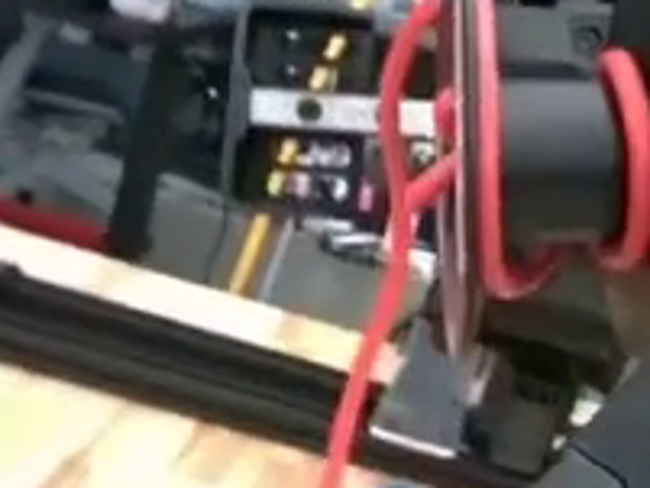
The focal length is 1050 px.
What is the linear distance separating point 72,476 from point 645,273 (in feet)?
1.443

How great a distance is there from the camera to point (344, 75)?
0.921 feet

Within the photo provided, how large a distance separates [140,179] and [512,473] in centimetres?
187.5

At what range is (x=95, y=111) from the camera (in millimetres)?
2947

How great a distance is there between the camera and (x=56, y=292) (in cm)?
70.2

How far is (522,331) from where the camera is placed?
57.1 cm

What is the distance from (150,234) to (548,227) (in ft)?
7.693

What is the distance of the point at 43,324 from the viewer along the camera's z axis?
2.217 ft

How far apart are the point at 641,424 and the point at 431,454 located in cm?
55.0

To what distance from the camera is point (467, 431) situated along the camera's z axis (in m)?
0.639

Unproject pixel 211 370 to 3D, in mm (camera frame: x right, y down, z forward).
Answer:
(-62, 74, 669)

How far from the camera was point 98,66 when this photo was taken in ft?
9.615

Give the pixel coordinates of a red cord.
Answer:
[405, 201]

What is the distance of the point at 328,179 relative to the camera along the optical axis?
0.283 metres

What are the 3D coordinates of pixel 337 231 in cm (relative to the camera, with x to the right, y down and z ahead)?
(0.5, -0.4, 28.7)

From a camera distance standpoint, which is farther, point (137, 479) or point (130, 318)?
point (130, 318)
